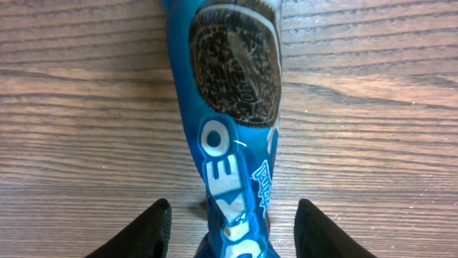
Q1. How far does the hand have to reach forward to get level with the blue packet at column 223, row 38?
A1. Around 0.8 cm to go.

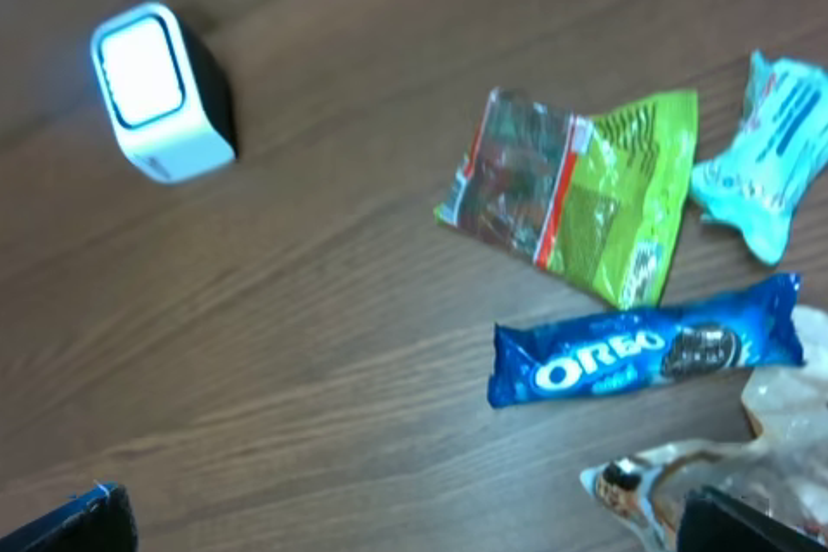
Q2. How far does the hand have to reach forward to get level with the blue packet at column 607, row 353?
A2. Around 23.8 cm to go.

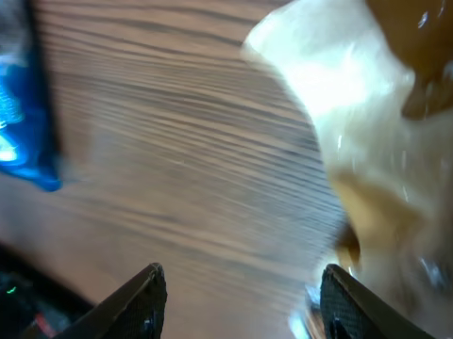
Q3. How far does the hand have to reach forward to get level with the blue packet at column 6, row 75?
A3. Around 12.1 cm to go.

